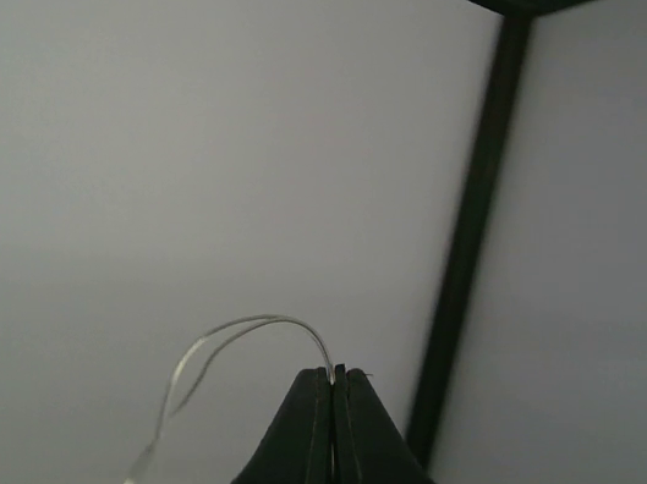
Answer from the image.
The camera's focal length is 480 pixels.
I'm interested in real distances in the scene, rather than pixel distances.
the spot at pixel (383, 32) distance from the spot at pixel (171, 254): 0.312 m
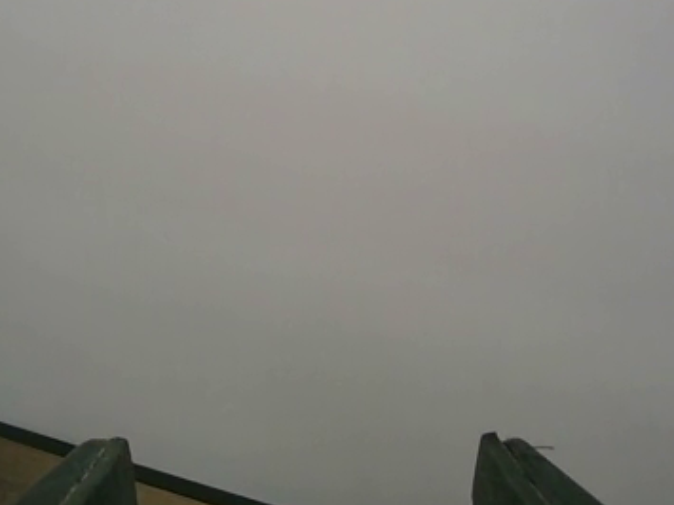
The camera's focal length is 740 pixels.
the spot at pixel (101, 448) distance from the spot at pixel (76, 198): 0.606 m
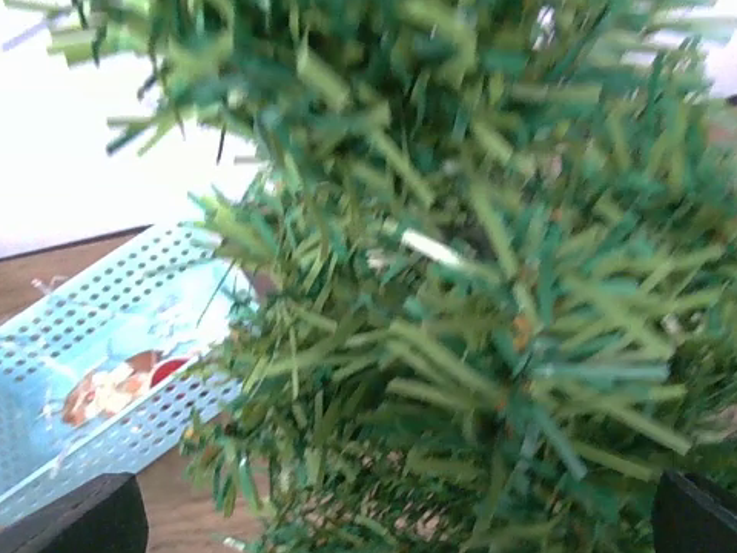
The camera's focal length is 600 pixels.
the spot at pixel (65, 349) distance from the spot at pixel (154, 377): 0.142 m
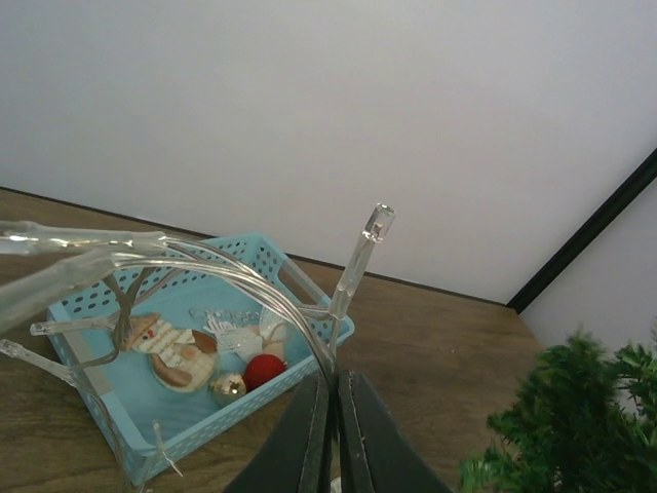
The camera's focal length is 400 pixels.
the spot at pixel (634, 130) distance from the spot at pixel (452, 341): 0.545 m
